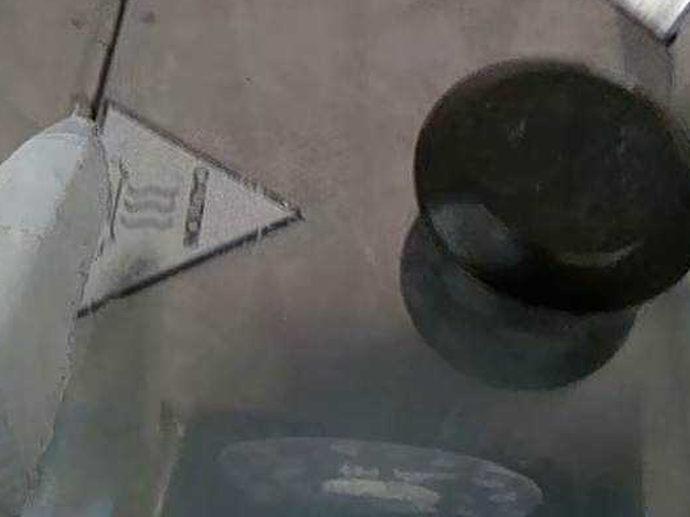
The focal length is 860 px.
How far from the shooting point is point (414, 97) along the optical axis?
0.167m

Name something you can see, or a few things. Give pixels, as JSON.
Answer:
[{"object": "stainless lid", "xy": [323, 24]}, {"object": "black knob", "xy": [560, 186]}]

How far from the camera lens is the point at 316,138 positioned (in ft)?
0.533

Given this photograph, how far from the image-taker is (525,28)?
0.572 feet

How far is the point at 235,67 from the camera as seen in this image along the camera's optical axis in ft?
0.553

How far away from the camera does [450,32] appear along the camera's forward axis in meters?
0.174

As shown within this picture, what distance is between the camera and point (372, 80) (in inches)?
6.62

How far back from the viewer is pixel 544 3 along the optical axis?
0.177m

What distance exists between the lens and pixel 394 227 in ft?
0.509

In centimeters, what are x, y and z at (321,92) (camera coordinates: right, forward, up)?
(-0.5, 16.7, 3.3)
